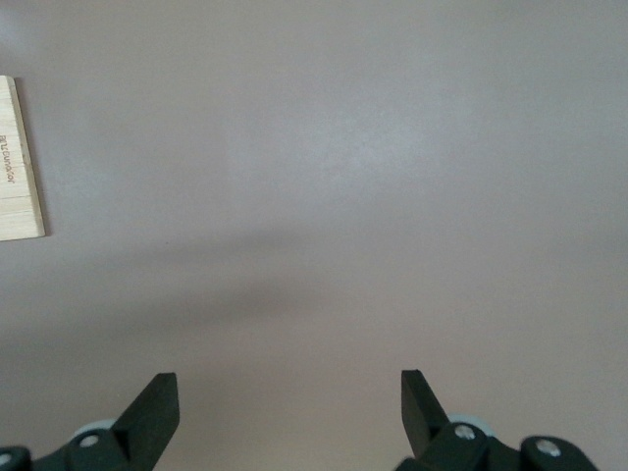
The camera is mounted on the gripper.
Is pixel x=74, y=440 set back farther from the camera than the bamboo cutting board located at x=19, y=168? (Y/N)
N
